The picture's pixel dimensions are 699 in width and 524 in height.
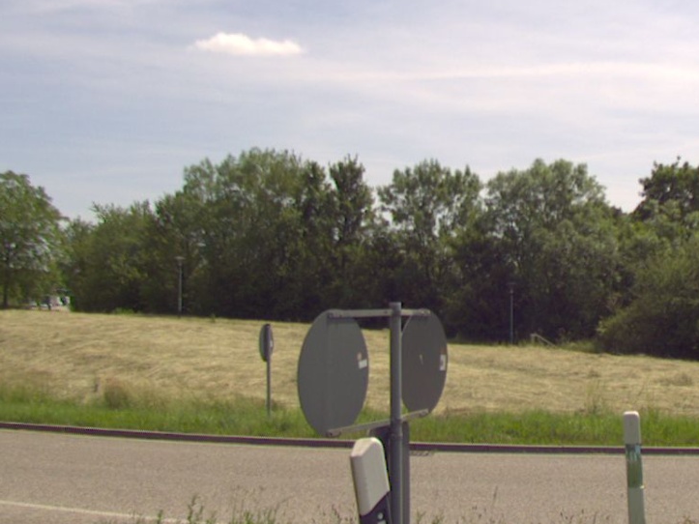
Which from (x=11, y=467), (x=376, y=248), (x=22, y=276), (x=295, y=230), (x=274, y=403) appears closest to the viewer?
(x=11, y=467)

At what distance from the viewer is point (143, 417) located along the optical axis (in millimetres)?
15740

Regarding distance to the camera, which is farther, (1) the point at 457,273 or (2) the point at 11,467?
(1) the point at 457,273

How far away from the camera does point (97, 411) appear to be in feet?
55.1

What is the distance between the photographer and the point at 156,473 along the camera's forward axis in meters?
10.9

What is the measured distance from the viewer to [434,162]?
5958 cm

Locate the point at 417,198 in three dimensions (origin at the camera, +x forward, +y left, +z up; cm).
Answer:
(5910, -423, 377)

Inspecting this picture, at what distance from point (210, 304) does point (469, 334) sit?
23774 millimetres

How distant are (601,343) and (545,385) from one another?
2115 centimetres

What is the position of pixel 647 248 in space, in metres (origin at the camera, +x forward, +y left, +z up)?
(48.78, -15.45, 0.68)

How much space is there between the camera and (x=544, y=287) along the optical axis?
162ft

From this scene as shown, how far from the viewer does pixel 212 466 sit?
37.0ft

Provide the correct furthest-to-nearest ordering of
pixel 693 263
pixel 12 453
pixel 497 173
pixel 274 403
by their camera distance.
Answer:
pixel 497 173, pixel 693 263, pixel 274 403, pixel 12 453

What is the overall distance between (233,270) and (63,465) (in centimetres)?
5353

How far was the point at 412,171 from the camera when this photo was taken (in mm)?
58894

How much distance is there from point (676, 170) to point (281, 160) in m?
27.5

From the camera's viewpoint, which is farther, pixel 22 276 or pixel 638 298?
pixel 22 276

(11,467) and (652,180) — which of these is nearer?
(11,467)

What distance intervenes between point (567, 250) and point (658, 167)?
71.5ft

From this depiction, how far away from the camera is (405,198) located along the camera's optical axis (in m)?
59.1

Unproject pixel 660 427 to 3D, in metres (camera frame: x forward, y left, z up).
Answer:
(12.98, -4.36, -2.25)

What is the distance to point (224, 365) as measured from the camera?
24.6 meters

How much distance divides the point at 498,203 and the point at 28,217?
129ft
